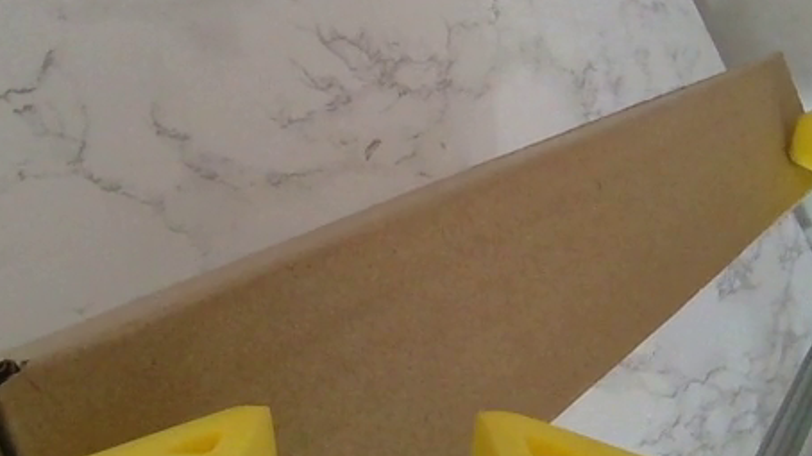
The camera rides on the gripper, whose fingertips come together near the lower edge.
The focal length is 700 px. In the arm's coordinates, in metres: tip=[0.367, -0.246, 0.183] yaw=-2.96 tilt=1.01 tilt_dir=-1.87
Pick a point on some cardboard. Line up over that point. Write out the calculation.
Cardboard: pixel (501, 285)
Spot straight below the gripper: (281, 450)
Gap right in the image ≈ 0.052 m
Gap up in the image ≈ 0.036 m
Image right, in the arm's axes = (cos(yaw), sin(yaw)) = (cos(-2.96), sin(-2.96)) = (-0.984, -0.181)
Image up, in the arm's axes = (-sin(yaw), cos(yaw)) = (0.181, -0.984)
Move = gap right × image right + gap up × image up = 0.052 × (-0.984, -0.181) + 0.036 × (0.181, -0.984) = (-0.045, -0.045) m
New position = tip + move = (0.367, -0.246) + (-0.045, -0.045) = (0.322, -0.291) m
Distance to move = √((-0.045)² + (-0.045)²) = 0.064 m
Lined up to begin with (within 0.02 m)? 0.064 ≥ 0.02, so no
